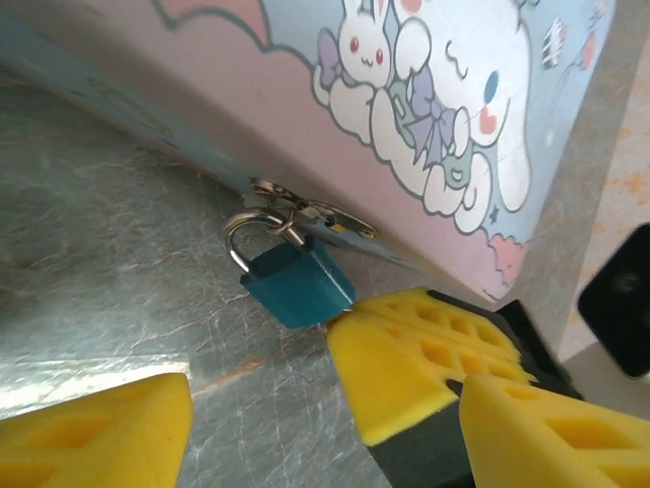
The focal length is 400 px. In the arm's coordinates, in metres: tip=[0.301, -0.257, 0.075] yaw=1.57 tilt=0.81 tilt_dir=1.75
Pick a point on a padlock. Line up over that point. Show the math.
Padlock: at (291, 279)
Going straight down, the gripper lands at: (189, 304)
Offset right in the picture ≈ 0.012 m
Offset up in the picture ≈ 0.019 m
Picture right, in the arm's axes = (cos(yaw), sin(yaw)) = (cos(1.57), sin(1.57)) = (0.001, 1.000)
Picture up, in the arm's axes = (-sin(yaw), cos(yaw)) = (-1.000, 0.001)
Move = offset right · picture right + offset up · picture up = 0.012 · (0.001, 1.000) + 0.019 · (-1.000, 0.001) = (-0.019, 0.012) m
Target = tip + move = (0.301, -0.257) + (-0.019, 0.012) = (0.282, -0.245) m
Length of the move = √((-0.019)² + 0.012²) = 0.022 m
Lined up before moving (within 0.02 m)? 0.022 ≥ 0.02, so no
